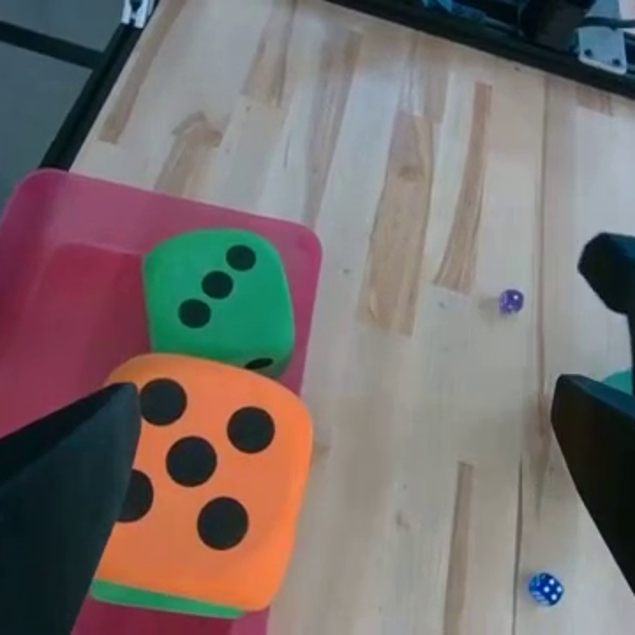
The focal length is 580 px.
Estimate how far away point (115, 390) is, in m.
0.10
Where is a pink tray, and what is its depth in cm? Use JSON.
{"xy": [52, 325], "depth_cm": 36.9}
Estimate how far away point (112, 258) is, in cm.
39.6
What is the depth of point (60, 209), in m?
0.37
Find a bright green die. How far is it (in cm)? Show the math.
Location: (216, 283)
Opposite edges: (147, 303), (291, 303)
Span in pixels = 291 - 147 = 144 px
Actual span ≈ 7.7 cm
Depth = focal length * actual span / span in pixels = 580 * 7.7 / 144 = 31.0 cm
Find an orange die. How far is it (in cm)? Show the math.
Location: (200, 544)
Opposite edges: (176, 595), (220, 364)
Span in pixels = sqrt((220 - 176)^2 + (595 - 364)^2) = 235 px
Actual span ≈ 7.7 cm
Depth = focal length * actual span / span in pixels = 580 * 7.7 / 235 = 19.0 cm
